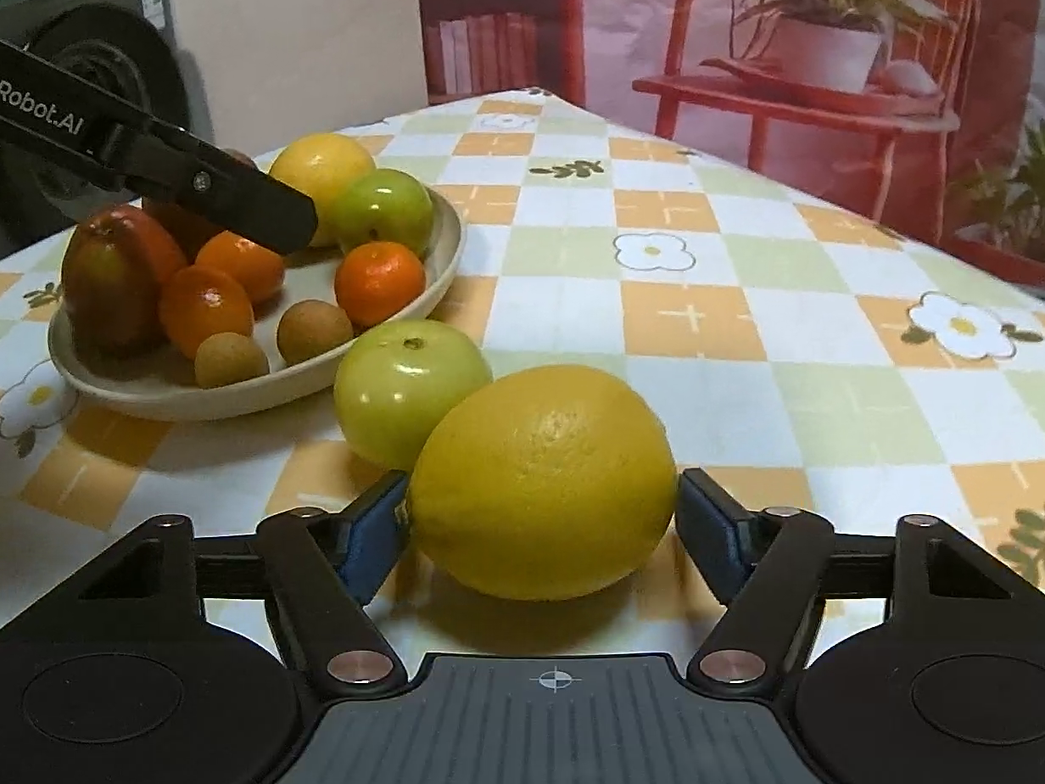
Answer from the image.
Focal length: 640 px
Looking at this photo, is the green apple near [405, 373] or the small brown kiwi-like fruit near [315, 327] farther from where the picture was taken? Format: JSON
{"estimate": "small brown kiwi-like fruit"}
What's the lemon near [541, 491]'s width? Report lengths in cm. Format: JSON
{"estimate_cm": 5.6}
